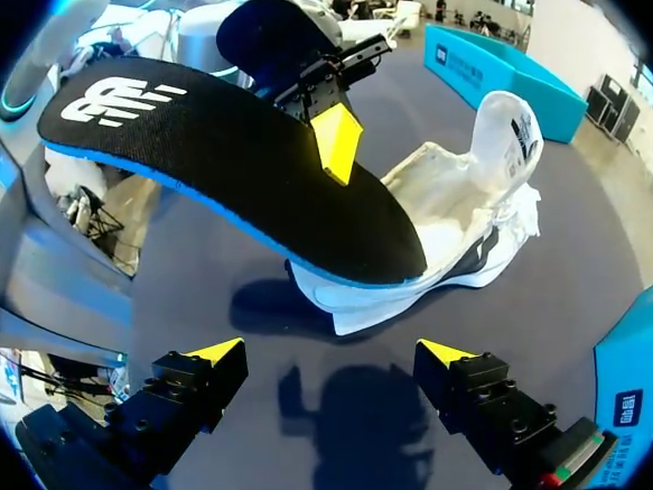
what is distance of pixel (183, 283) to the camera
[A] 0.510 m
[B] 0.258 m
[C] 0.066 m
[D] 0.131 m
B
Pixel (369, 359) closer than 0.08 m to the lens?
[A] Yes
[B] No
B
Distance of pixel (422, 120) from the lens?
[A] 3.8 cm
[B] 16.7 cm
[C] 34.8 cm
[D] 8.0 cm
C
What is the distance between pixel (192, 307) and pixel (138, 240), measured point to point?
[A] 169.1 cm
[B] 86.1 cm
A
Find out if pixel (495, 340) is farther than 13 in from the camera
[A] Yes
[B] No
B
